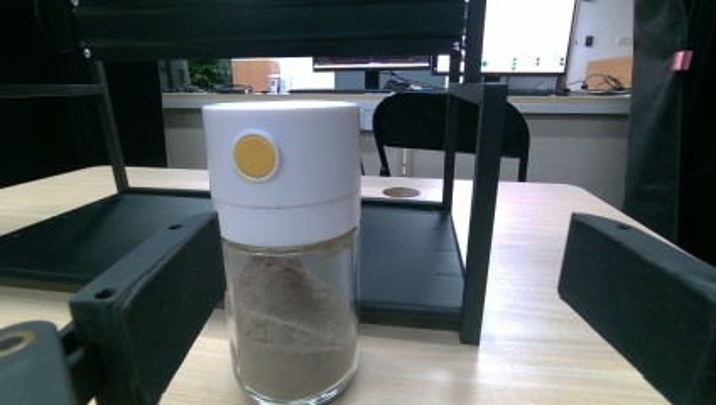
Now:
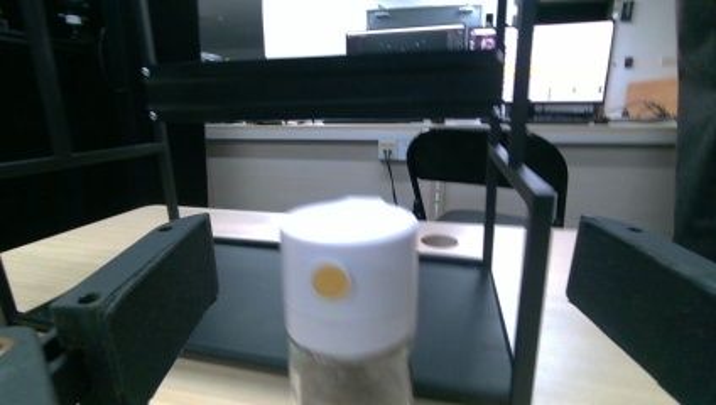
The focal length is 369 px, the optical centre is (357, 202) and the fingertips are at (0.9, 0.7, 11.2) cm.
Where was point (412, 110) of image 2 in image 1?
[370, 44]
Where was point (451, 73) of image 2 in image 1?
[411, 4]
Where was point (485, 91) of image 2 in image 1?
[446, 24]
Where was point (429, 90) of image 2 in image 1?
[387, 23]
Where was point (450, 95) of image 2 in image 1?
[409, 28]
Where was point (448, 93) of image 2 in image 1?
[407, 26]
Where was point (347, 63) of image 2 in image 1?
out of view
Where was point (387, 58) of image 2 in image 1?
out of view
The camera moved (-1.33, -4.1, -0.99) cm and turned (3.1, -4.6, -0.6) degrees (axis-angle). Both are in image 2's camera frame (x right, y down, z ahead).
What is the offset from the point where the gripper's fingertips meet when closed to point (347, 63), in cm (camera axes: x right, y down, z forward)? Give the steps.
Same point in image 1: out of view, so can't triangulate
Estimated depth ≈ 34.2 cm
Right of the camera = (x - centre x) * depth / focal length = (347 - 357) * 34.2 / 369 = -0.9 cm
Down from the camera = (y - centre y) * depth / focal length = (63 - 202) * 34.2 / 369 = -12.9 cm
Offset = (right, down, depth) - fingertips = (-0.9, -12.9, 34.2) - (0.9, 0.7, 11.2) = (-1.8, -13.6, 23.0) cm
Between the fingers? no
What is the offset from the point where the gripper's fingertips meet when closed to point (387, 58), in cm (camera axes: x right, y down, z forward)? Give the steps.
Same point in image 1: out of view, so can't triangulate
Estimated depth ≈ 33.2 cm
Right of the camera = (x - centre x) * depth / focal length = (387 - 357) * 33.2 / 369 = 2.7 cm
Down from the camera = (y - centre y) * depth / focal length = (58 - 202) * 33.2 / 369 = -13.0 cm
Offset = (right, down, depth) - fingertips = (2.7, -13.0, 33.2) - (0.9, 0.7, 11.2) = (1.8, -13.7, 22.0) cm
Between the fingers? no
